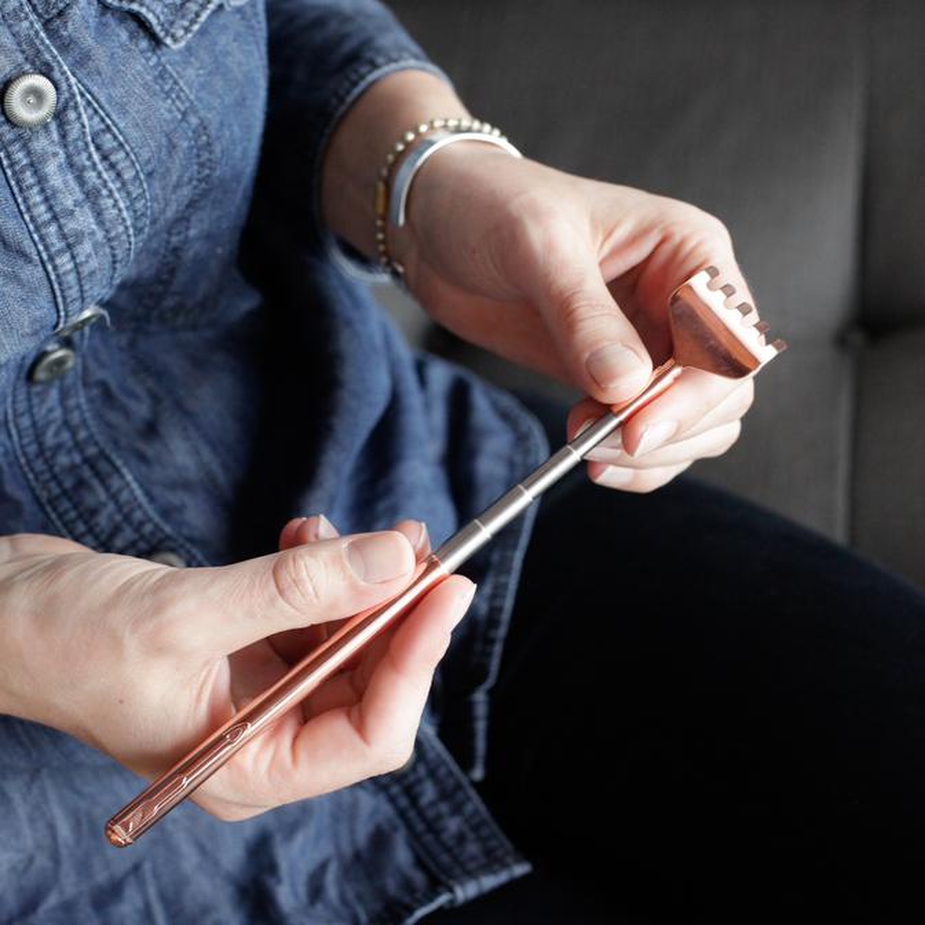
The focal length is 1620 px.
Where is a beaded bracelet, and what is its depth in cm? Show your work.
Position in the image: (412, 164)
Opposite edges: (376, 249), (464, 119)
Span in the image = sqrt((464 - 376)**2 + (249 - 119)**2) = 157 px
Real span ~ 5.4 cm
Distance = focal length * real span / span in the image = 1620 * 5.4 / 157 = 55.7 cm
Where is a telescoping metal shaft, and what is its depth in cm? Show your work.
Position in the image: (362, 629)
Opposite edges: (110, 840), (676, 365)
Span in the image = sqrt((676 - 110)**2 + (840 - 365)**2) = 739 px
Real span ~ 20.3 cm
Distance = focal length * real span / span in the image = 1620 * 20.3 / 739 = 44.5 cm
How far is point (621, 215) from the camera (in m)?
0.51
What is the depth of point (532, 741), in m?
0.56
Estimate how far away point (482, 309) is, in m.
0.57
